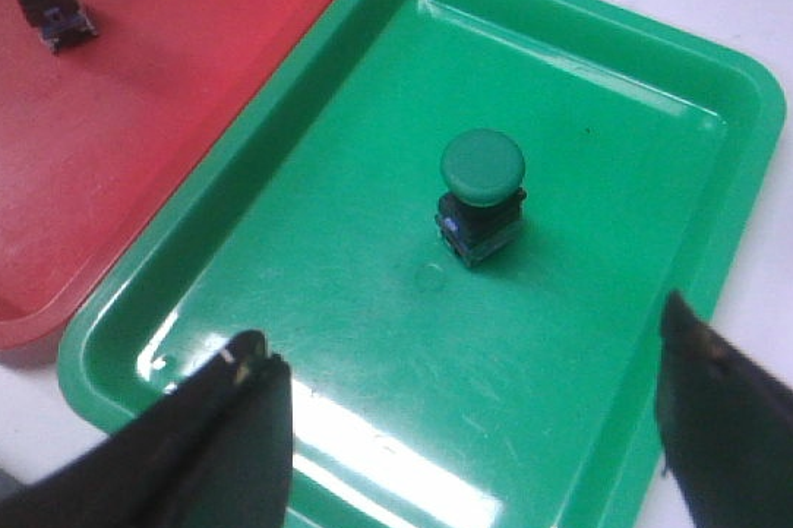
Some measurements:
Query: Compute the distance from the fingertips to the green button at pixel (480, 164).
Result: 20.2 centimetres
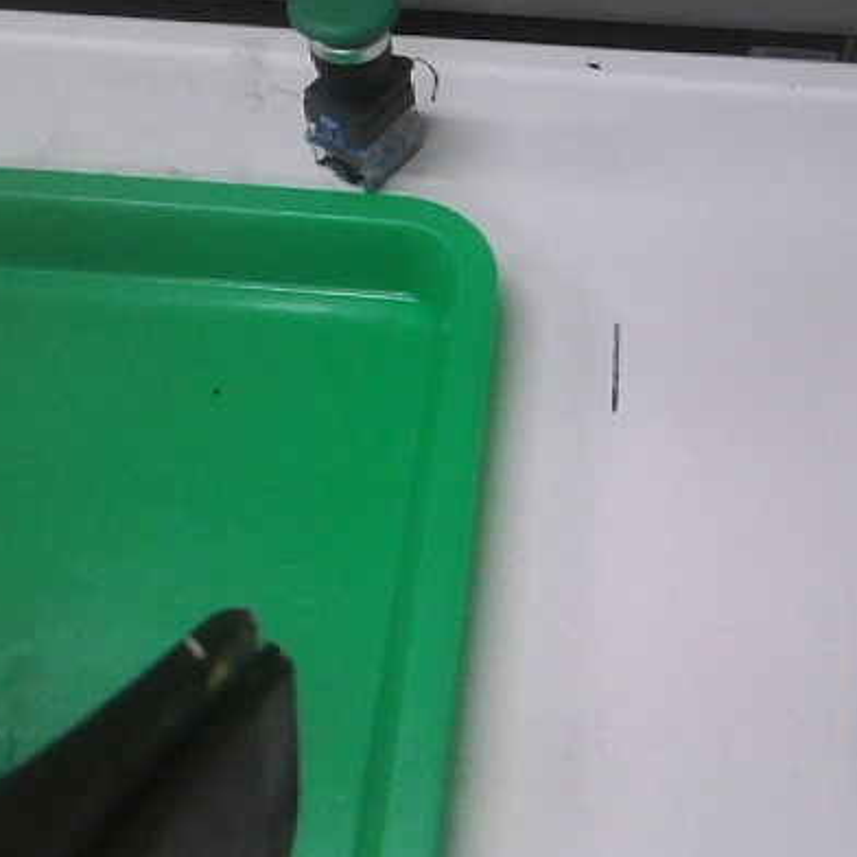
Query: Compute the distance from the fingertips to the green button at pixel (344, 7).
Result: 30.7 centimetres
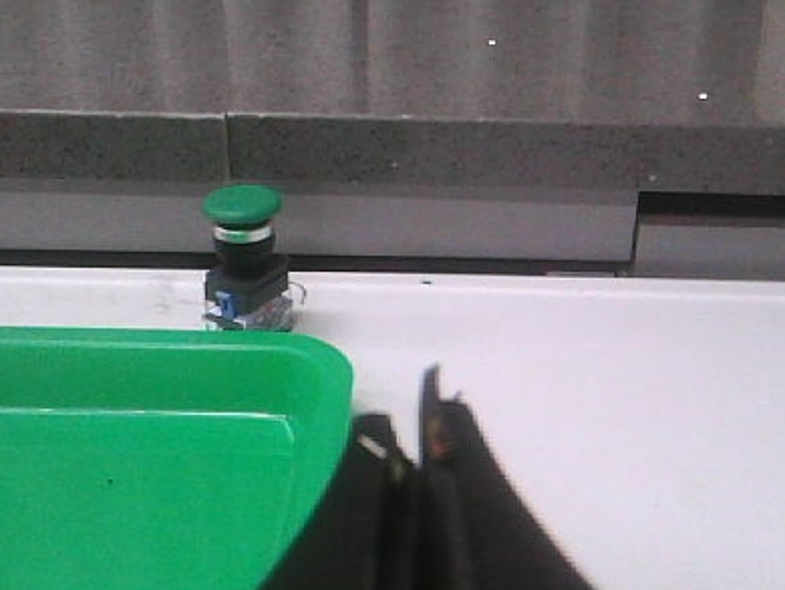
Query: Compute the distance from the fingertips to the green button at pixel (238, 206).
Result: 35.4 centimetres
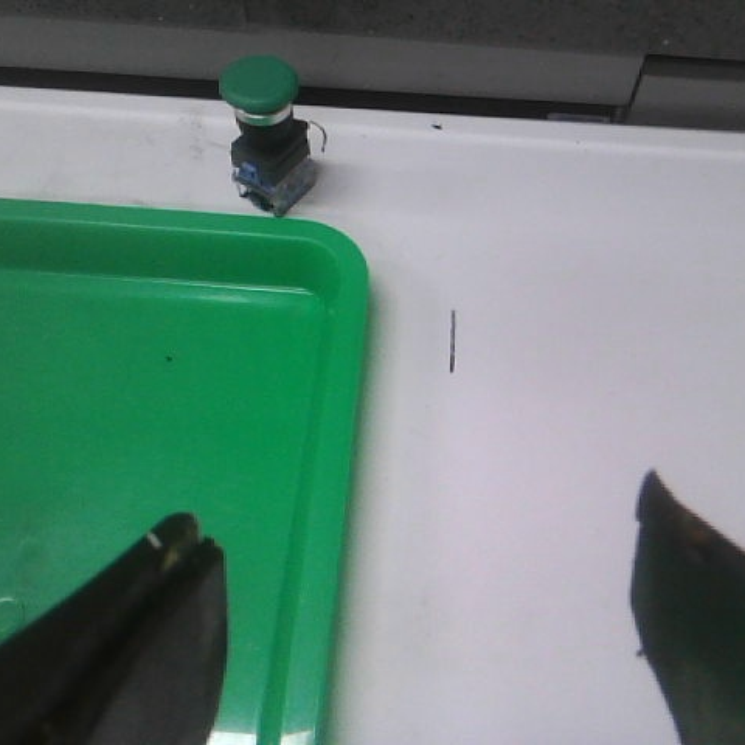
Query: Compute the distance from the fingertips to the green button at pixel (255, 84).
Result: 30.8 centimetres
